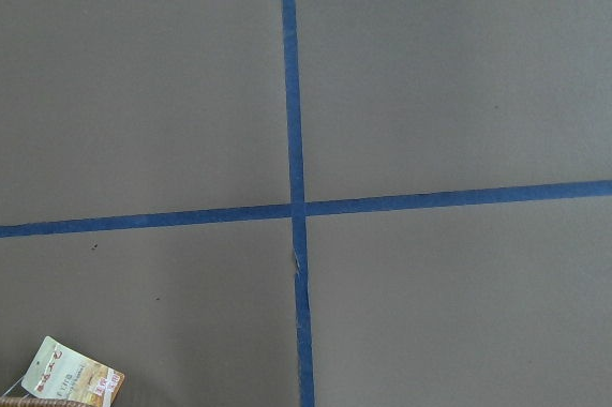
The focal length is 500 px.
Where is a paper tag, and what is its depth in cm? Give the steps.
Location: (62, 374)
Edges: (32, 361), (111, 401)
Size in pixels = sqrt((111 - 32)^2 + (401 - 361)^2) = 89 px
Physical size ≈ 7.1 cm
Depth = focal length * physical size / size in pixels = 500 * 7.1 / 89 = 39.9 cm
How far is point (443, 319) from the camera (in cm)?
34.1
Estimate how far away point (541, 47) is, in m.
0.335
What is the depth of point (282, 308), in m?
0.360
